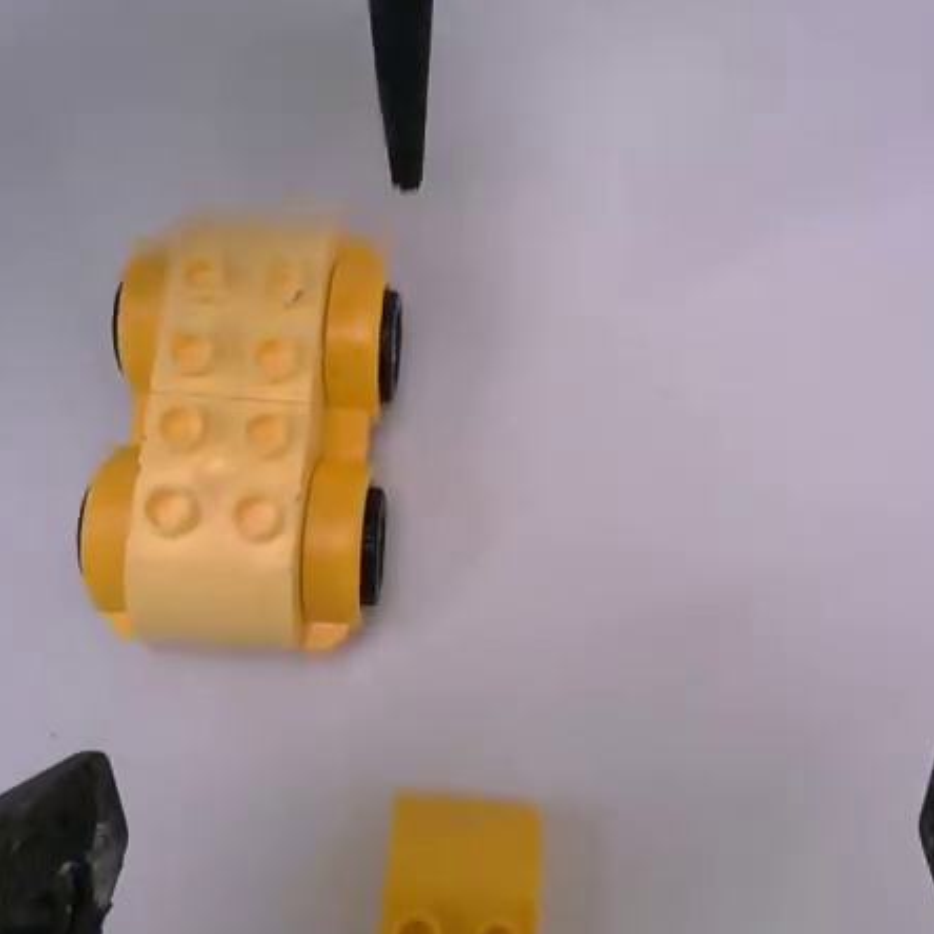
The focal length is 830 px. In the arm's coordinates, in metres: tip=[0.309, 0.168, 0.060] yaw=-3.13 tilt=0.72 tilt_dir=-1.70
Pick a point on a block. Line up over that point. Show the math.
Block: at (457, 884)
Where the gripper would land: (476, 755)
Offset right in the image ≈ -0.005 m
Offset up in the image ≈ -0.024 m
Image right, in the arm's axes = (cos(yaw), sin(yaw)) = (cos(-3.13), sin(-3.13)) = (-1.000, -0.012)
Image up, in the arm's axes = (-sin(yaw), cos(yaw)) = (0.012, -1.000)
Move = offset right × image right + offset up × image up = -0.005 × (-1.000, -0.012) + (-0.024) × (0.012, -1.000) = (0.005, 0.024) m
Goal = tip + move = (0.309, 0.168) + (0.005, 0.024) = (0.314, 0.192) m
Length of the move = √(0.005² + 0.024²) = 0.025 m
Already lined up (within 0.02 m)? 0.025 ≥ 0.02, so no
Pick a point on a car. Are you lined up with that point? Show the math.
Car: at (226, 430)
Where the gripper would land: (476, 755)
Offset right in the image ≈ -0.051 m
Offset up in the image ≈ 0.064 m
Image right, in the arm's axes = (cos(yaw), sin(yaw)) = (cos(-3.13), sin(-3.13)) = (-1.000, -0.012)
Image up, in the arm's axes = (-sin(yaw), cos(yaw)) = (0.012, -1.000)
Move = offset right × image right + offset up × image up = -0.051 × (-1.000, -0.012) + 0.064 × (0.012, -1.000) = (0.052, -0.063) m
Goal = tip + move = (0.309, 0.168) + (0.052, -0.063) = (0.361, 0.105) m
Length of the move = √(0.052² + (-0.063)²) = 0.082 m
Lined up (within 0.02 m)? 0.082 ≥ 0.02, so no
